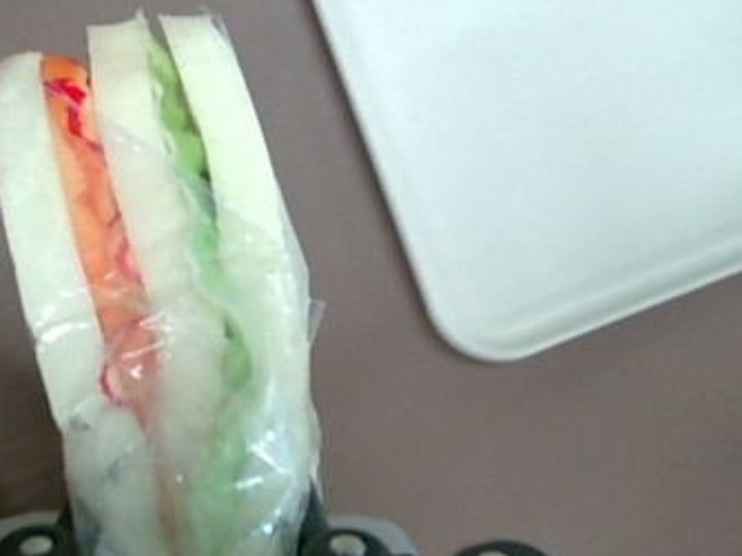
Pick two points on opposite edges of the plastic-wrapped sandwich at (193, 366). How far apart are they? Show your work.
Real span ≈ 4.0 cm
Endpoints: (47, 391), (307, 348)
Span in the image = √((307 - 47)² + (391 - 348)²) = 264 px
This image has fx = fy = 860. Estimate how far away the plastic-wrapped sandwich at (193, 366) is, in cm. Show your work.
Depth = focal length · real span / span in the image = 860 · 4.0 / 264 = 13.0 cm
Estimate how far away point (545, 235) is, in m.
0.377
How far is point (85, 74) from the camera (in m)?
0.162
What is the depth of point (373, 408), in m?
0.381
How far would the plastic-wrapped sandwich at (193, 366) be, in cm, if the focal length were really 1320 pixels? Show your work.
Depth = focal length · real span / span in the image = 1320 · 4.0 / 264 = 20.0 cm
